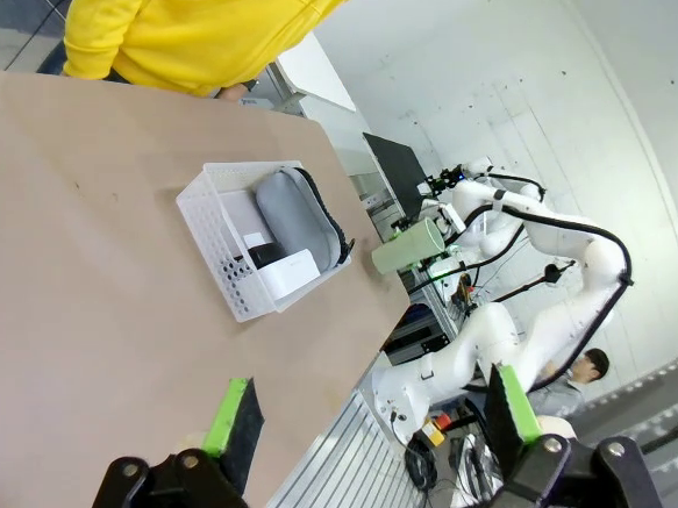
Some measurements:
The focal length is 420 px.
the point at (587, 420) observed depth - 2.60 m
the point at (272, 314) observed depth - 0.63 m
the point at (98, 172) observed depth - 0.44 m
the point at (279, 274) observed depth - 0.56 m
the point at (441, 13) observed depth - 2.50 m
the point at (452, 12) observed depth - 2.51 m
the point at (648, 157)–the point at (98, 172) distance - 3.09 m
